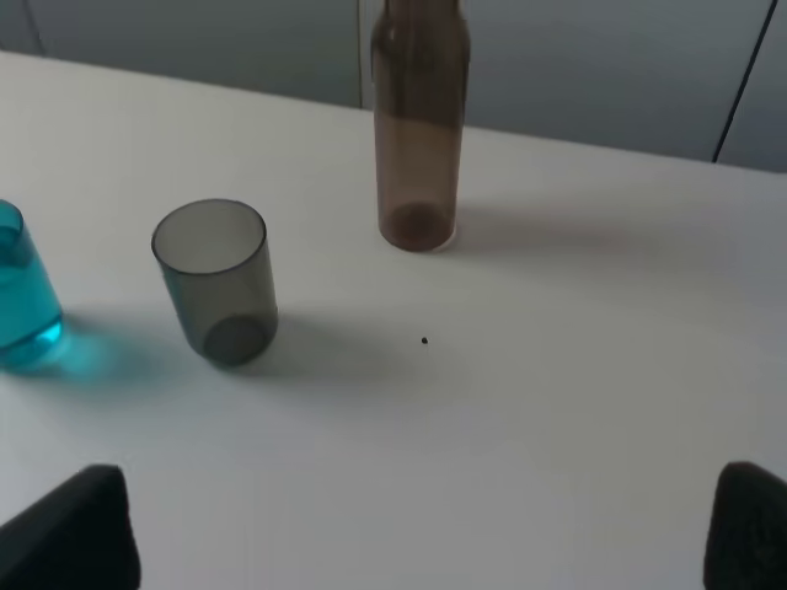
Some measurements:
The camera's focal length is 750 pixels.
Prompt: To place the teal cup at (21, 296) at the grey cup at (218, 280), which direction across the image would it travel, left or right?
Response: Right.

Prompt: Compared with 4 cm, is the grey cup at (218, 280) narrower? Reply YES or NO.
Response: NO.

